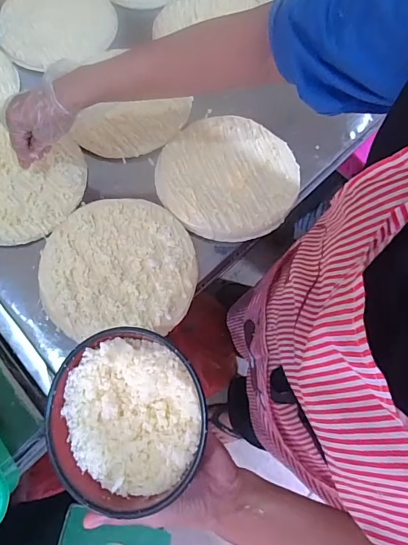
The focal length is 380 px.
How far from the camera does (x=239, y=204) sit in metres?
0.523

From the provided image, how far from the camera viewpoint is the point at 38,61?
1.870 ft

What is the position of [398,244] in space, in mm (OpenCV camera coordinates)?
(107, -18, 235)

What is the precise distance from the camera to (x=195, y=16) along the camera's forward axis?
0.631 meters

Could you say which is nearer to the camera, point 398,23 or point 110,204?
point 398,23

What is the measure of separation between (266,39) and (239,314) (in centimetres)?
45.2

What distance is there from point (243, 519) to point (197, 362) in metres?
0.676

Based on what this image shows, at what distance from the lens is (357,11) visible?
264 mm

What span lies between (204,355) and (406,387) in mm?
845

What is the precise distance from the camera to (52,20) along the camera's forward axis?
1.898 ft

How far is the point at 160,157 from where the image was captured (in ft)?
1.808

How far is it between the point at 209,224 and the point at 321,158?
209 mm

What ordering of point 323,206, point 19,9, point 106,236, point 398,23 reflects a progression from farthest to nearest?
1. point 323,206
2. point 19,9
3. point 106,236
4. point 398,23

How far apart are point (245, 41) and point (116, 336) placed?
31.1cm

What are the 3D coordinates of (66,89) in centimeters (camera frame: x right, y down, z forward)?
(-14.8, -19.8, 37.6)

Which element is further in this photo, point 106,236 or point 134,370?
point 106,236

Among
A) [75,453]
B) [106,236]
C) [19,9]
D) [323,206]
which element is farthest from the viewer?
[323,206]

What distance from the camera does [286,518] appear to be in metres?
0.360

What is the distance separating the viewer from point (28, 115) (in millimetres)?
395

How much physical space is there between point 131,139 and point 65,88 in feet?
0.567

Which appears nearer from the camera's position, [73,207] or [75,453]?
[75,453]

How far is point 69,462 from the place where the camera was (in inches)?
13.65

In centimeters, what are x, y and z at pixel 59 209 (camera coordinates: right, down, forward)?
(-20.4, -9.0, 50.6)
